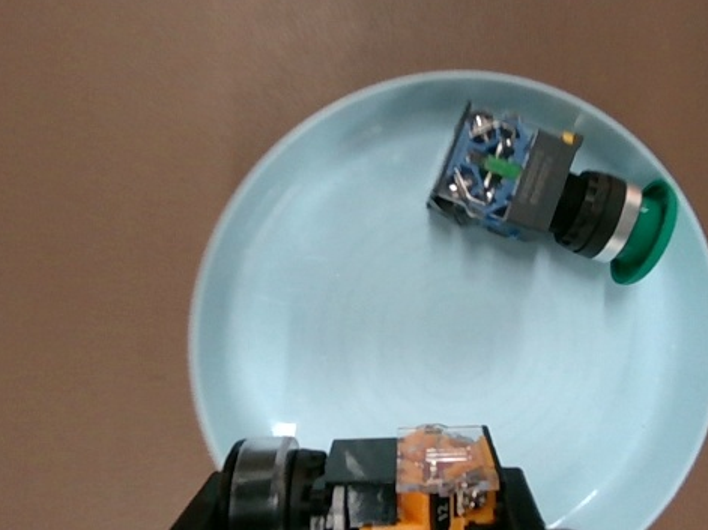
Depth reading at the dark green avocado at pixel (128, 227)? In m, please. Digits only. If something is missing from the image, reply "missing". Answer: missing
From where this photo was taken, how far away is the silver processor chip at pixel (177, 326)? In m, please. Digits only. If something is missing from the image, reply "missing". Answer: missing
Looking at this photo, what's the depth of pixel (127, 132)? In m, please. Digits only. Answer: 0.213
Point to the orange switch. If something is missing from the image, reply "missing". Answer: (408, 515)
